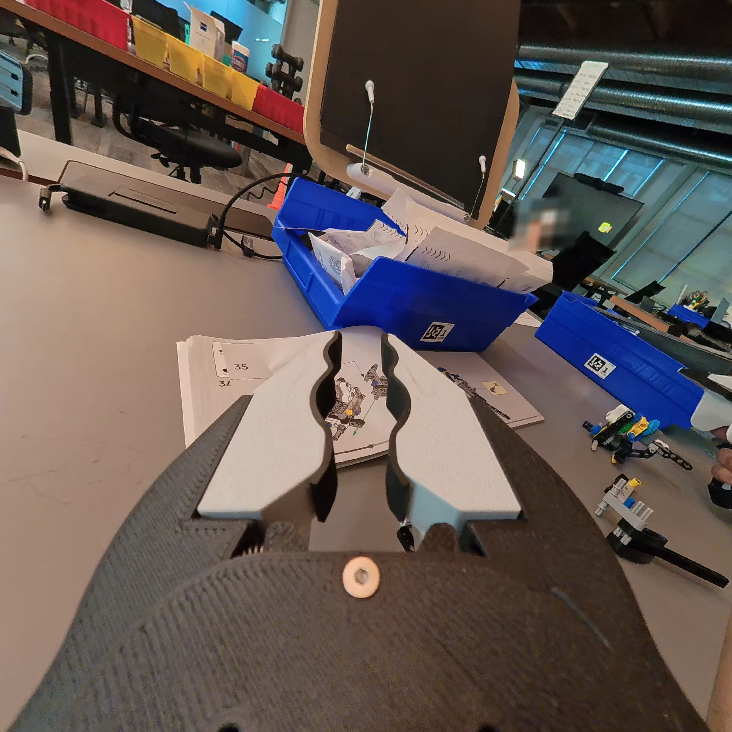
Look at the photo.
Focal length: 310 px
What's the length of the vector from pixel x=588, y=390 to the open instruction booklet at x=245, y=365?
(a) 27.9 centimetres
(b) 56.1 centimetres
b
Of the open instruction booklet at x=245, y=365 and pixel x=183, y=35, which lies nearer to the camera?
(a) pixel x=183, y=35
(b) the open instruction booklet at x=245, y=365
b
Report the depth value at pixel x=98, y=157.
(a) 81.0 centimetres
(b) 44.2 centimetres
b
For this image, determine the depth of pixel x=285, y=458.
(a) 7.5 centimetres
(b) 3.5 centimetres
a
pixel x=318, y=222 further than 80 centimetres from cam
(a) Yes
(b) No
b
